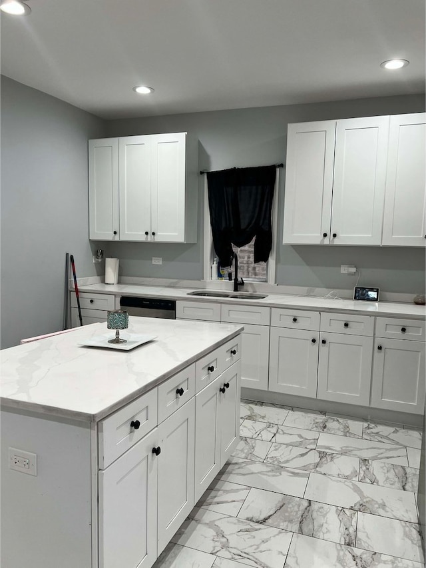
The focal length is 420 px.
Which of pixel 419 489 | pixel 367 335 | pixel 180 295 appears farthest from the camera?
pixel 180 295

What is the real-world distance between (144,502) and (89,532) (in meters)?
0.30

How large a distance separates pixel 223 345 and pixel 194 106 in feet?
9.32

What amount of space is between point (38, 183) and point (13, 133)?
0.48 metres

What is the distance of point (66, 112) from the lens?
423cm

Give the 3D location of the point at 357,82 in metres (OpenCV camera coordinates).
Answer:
(1.21, -1.68, 3.52)

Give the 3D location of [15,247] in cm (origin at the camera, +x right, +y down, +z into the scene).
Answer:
(-174, -32, 372)

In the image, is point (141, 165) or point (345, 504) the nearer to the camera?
point (345, 504)

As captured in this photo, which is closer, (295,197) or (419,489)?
(419,489)

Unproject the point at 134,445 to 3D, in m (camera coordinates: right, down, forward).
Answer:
(-0.29, 0.59, 1.55)

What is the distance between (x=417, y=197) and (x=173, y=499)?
3.01 meters

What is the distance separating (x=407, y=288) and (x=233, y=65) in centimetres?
247

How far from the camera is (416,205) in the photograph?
353 cm

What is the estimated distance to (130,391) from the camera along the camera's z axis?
1.50 meters

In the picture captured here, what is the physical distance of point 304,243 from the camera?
154 inches

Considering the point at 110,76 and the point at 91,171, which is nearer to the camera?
the point at 110,76

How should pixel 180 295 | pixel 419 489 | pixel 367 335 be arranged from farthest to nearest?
pixel 180 295 > pixel 367 335 > pixel 419 489

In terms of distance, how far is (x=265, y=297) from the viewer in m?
4.16

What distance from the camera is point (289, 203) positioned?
12.8 feet

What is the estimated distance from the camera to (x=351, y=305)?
366 centimetres

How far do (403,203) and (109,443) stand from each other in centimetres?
316

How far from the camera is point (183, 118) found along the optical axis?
454 centimetres

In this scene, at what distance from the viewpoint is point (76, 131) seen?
14.4ft
